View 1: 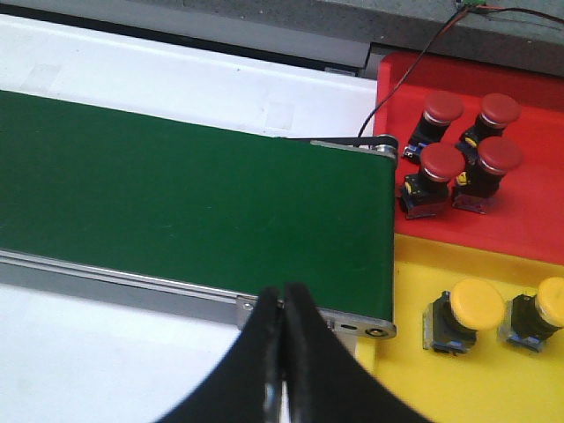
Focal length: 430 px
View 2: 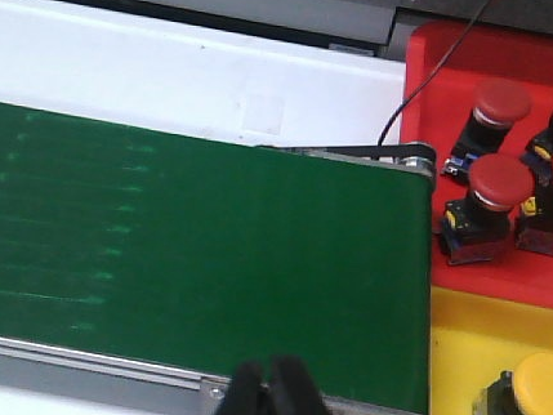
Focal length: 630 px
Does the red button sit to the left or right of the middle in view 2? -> right
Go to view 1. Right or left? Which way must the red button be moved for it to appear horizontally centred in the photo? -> left
